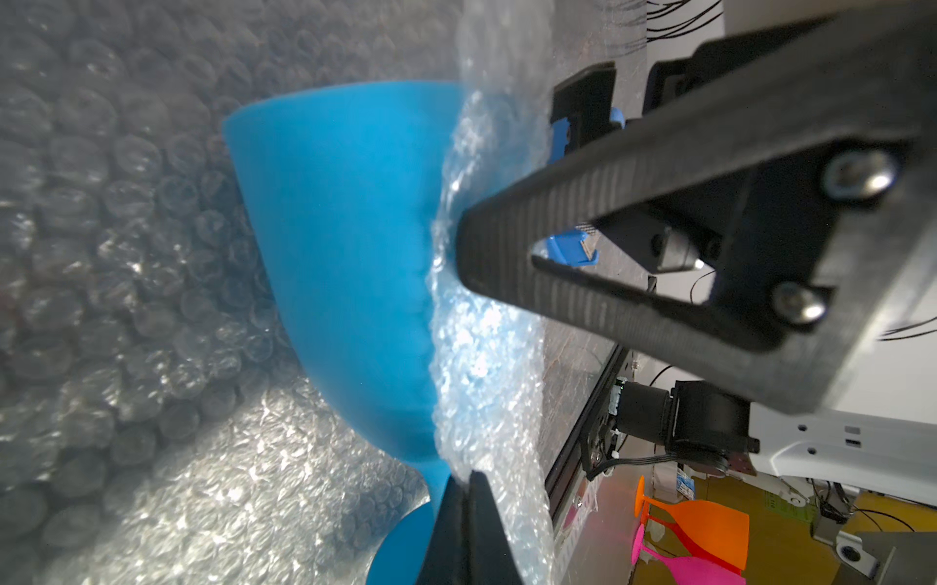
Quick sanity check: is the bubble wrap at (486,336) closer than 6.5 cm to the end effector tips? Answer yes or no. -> Yes.
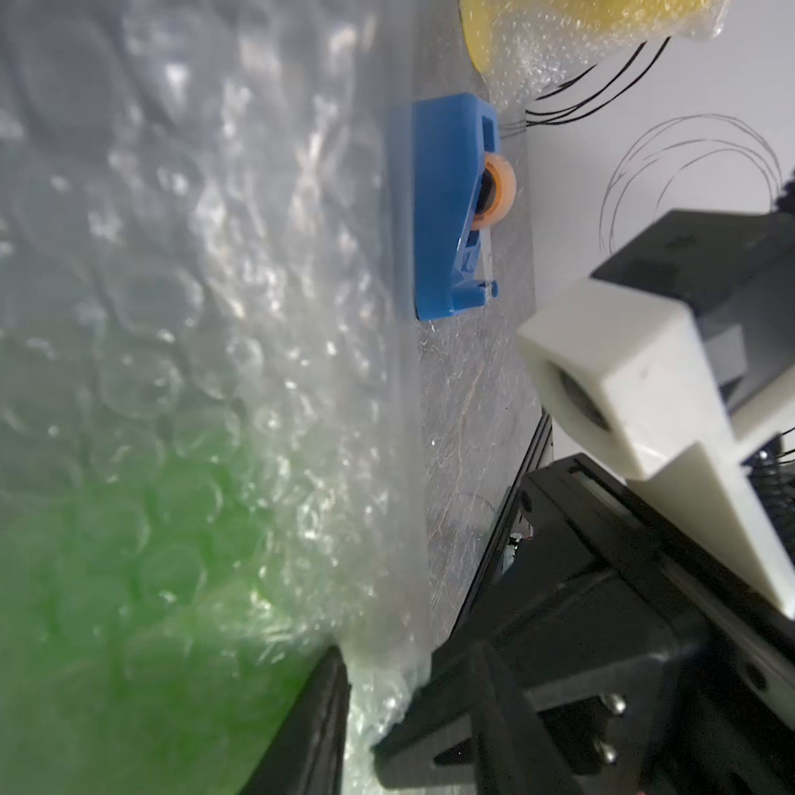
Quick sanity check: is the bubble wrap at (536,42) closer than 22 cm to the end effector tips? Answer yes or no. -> No.
